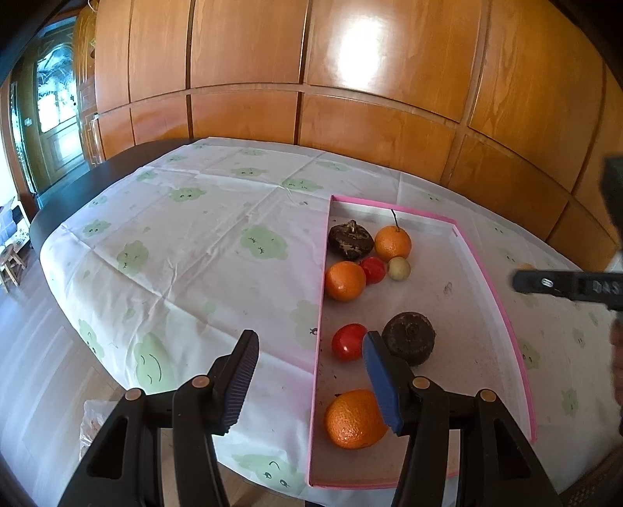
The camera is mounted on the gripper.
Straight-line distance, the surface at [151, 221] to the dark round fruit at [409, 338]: 33.7 centimeters.
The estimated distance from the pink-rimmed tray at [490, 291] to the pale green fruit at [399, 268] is 11.2 centimeters.
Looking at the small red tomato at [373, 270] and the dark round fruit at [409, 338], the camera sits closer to the dark round fruit.
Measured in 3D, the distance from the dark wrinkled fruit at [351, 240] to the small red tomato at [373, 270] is 4.1 centimeters.
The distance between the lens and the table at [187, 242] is 24.9 centimeters.
